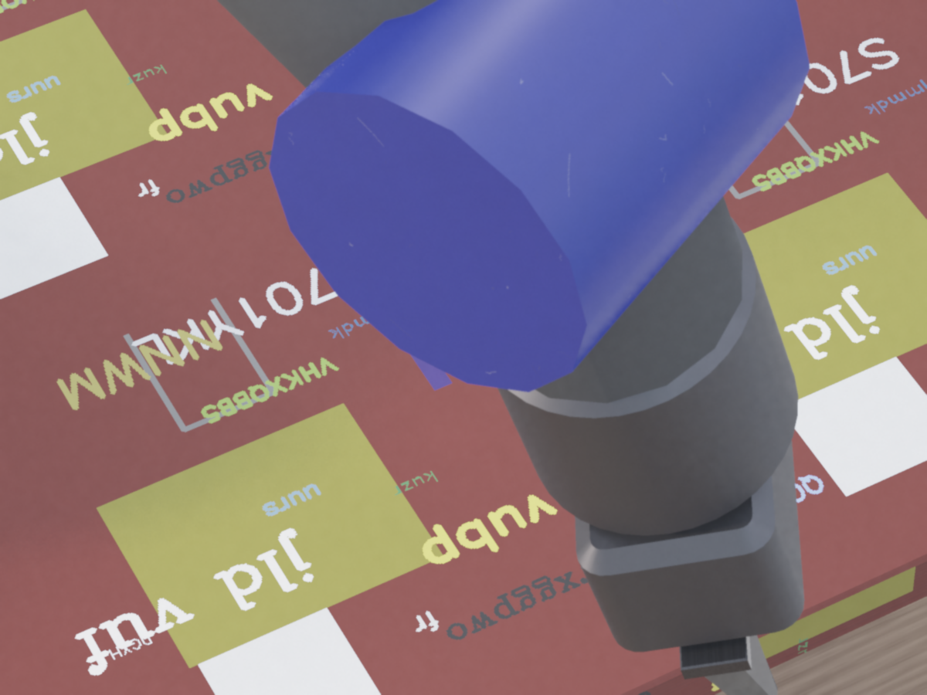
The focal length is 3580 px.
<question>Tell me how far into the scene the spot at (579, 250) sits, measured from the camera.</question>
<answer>77.5 cm</answer>
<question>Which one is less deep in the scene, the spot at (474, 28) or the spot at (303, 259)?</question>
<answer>The spot at (474, 28)</answer>
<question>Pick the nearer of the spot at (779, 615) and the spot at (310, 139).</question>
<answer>The spot at (310, 139)</answer>
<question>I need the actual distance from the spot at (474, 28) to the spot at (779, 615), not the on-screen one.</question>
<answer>21.7 cm</answer>
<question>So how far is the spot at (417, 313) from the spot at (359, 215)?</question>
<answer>2.9 cm</answer>
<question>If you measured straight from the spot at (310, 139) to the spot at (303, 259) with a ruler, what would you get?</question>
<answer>76.1 cm</answer>
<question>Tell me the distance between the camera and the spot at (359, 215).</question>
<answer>81.1 cm</answer>
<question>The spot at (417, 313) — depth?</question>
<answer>82.4 cm</answer>
